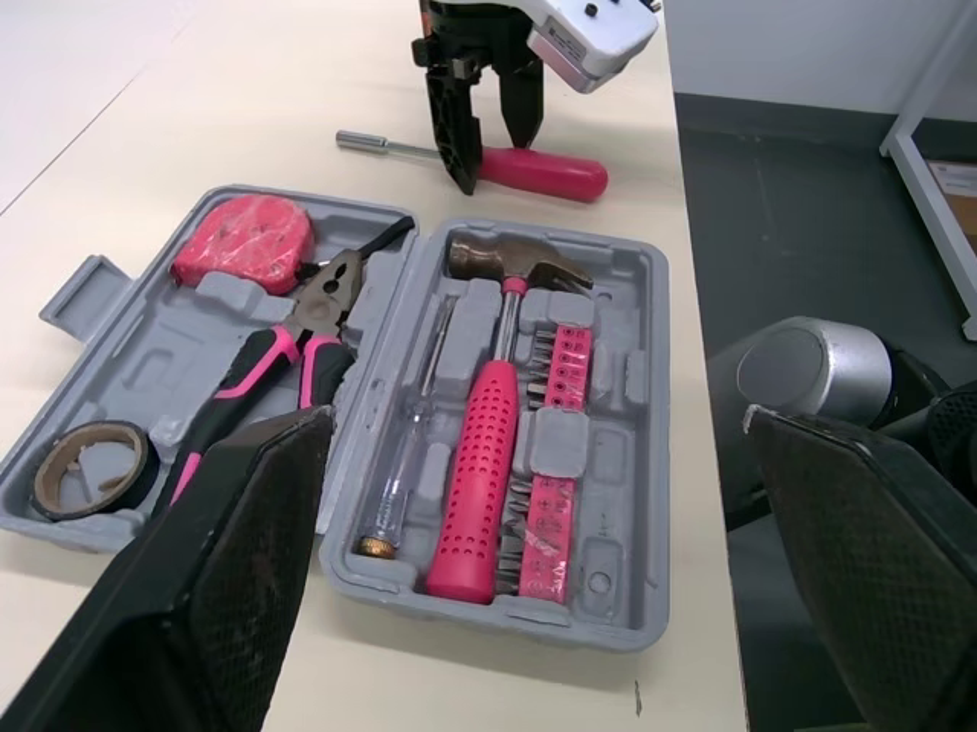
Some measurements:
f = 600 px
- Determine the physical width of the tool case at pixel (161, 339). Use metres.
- Maybe 0.134 metres.
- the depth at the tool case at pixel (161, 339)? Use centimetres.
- It's about 27.3 centimetres away.
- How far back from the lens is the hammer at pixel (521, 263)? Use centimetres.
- Somewhere near 29.5 centimetres.
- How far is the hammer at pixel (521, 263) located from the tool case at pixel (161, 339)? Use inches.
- That's roughly 6.7 inches.
